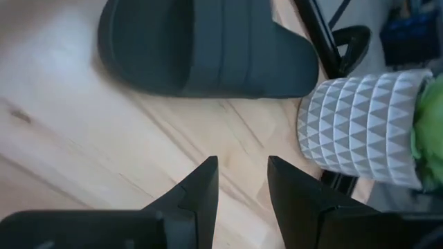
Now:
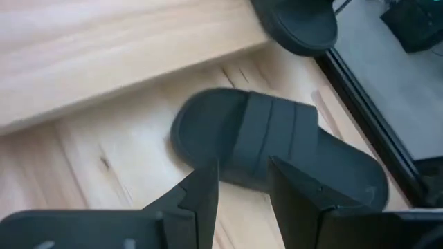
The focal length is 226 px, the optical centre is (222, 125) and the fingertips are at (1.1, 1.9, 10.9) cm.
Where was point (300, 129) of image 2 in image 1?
[258, 27]
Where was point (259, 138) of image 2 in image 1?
[217, 47]
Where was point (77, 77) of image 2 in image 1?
out of view
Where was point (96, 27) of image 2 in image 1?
out of view
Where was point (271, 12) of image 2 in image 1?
out of view
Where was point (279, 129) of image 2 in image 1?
[237, 31]
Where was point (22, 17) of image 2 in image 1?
out of view
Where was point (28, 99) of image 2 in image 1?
out of view
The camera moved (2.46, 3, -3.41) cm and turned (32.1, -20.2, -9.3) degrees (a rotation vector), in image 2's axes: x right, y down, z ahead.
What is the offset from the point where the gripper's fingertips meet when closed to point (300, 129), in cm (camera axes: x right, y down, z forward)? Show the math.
Match in image 1: (258, 27)
Lens distortion: small
With the camera's turn undone = (258, 27) rotated by (-32.1, 20.2, 9.3) degrees = (350, 171)
Parallax in x = 350 - 300 = 50 px
Pixels from centre = 350 - 222 = 128 px
Depth = (focal length × move right - pixels from centre × move ahead) / parallax = (226 × 2.46 - 128 × (-3.41)) / 50 = (555.96 - (-436.48)) / 50 = 992.44 / 50 = 19.8 cm
Right of the camera = (x - centre x) × depth / focal length = (300 - 222) × 19.8 / 226 = 6.8 cm
Down from the camera = (y - centre y) × depth / focal length = (129 - 125) × 19.8 / 226 = 0.4 cm
From the fingertips = (right, down, depth) - fingertips = (6.8, 0.4, 19.8) - (1.1, 1.9, 10.9) = (5.7, -1.5, 8.9) cm
Between the fingers? no
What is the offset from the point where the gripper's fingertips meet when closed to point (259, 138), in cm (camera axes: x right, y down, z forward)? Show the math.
Match in image 1: (217, 47)
Lens distortion: small
With the camera's turn undone = (217, 47) rotated by (-32.1, 20.2, 9.3) degrees = (303, 185)
Parallax in y = 185 - 138 = 47 px
Pixels from centre = 185 - 125 = 60 px
Depth = (focal length × move down - pixels from centre × move ahead) / parallax = (226 × 3 - 60 × (-3.41)) / 47 = (678 - (-204.6)) / 47 = 882.6 / 47 = 18.8 cm
Right of the camera = (x - centre x) × depth / focal length = (259 - 222) × 18.8 / 226 = 3.1 cm
Down from the camera = (y - centre y) × depth / focal length = (138 - 125) × 18.8 / 226 = 1.1 cm
From the fingertips = (right, down, depth) - fingertips = (3.1, 1.1, 18.8) - (1.1, 1.9, 10.9) = (2.0, -0.8, 7.9) cm
Between the fingers? no
